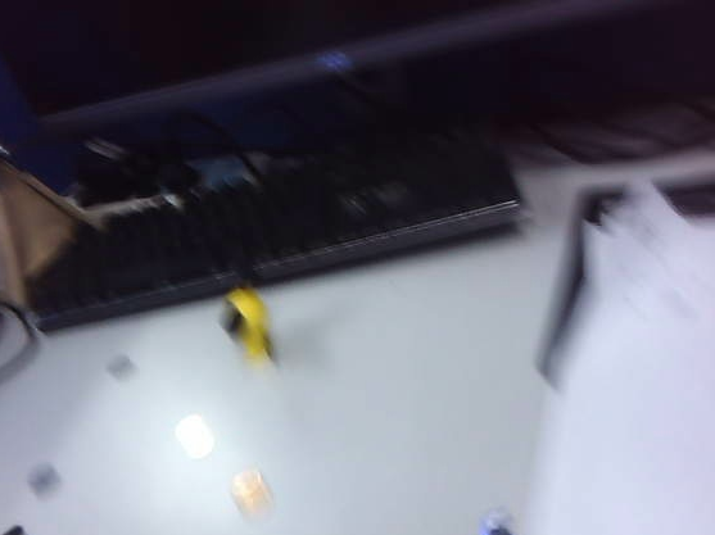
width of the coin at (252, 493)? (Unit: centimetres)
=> 2.1
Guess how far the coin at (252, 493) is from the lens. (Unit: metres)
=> 0.328
